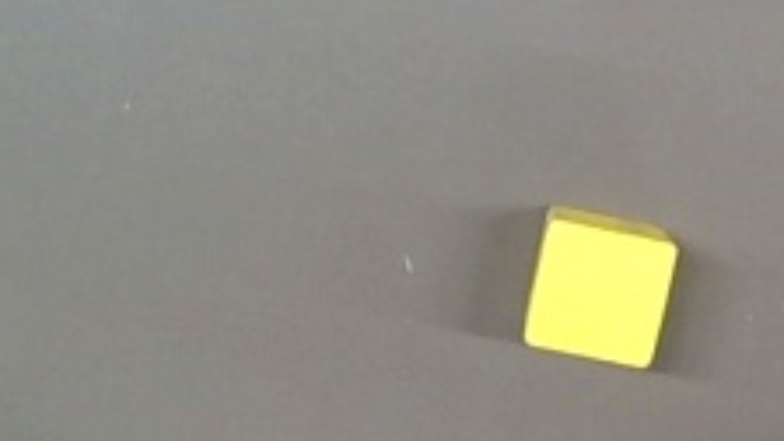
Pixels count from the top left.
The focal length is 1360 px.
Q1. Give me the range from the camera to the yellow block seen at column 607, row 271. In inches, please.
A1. 20.3 in.

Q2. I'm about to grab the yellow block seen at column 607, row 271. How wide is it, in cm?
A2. 5.1 cm.

